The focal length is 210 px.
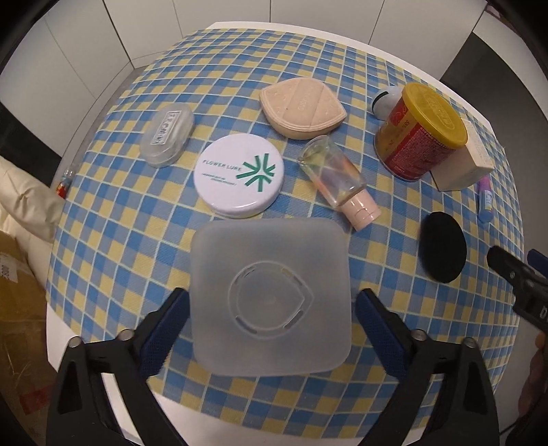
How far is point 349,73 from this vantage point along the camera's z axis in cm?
17.3

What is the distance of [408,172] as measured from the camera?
0.431ft

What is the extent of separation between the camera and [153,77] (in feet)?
0.553

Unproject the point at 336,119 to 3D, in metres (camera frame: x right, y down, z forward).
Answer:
(0.047, -0.083, 0.134)

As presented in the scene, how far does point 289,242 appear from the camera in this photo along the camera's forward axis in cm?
10.2

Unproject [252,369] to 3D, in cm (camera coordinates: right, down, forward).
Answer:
(-1.0, 6.8, 8.8)

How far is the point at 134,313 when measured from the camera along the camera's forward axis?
0.371ft

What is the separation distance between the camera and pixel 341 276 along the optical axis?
3.94 inches

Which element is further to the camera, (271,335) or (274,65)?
(274,65)

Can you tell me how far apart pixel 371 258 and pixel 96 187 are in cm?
22.7

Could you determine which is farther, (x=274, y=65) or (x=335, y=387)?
(x=274, y=65)

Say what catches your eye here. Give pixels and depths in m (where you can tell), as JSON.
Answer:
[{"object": "clear oval case", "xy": [167, 135]}, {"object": "cream cushion", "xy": [24, 202]}, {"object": "beige pouch", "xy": [301, 107], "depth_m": 0.134}, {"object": "translucent square lid", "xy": [271, 298], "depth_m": 0.095}, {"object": "pink cap", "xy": [361, 210], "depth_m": 0.113}, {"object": "yellow lid", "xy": [437, 114]}]

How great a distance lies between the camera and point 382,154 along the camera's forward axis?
5.43 inches

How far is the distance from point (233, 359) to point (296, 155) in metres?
0.134

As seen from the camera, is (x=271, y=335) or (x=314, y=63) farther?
(x=314, y=63)

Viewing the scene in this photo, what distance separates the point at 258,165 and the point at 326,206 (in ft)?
0.168

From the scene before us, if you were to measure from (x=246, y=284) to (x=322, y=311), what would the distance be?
3.9cm

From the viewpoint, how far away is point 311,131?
0.131 m
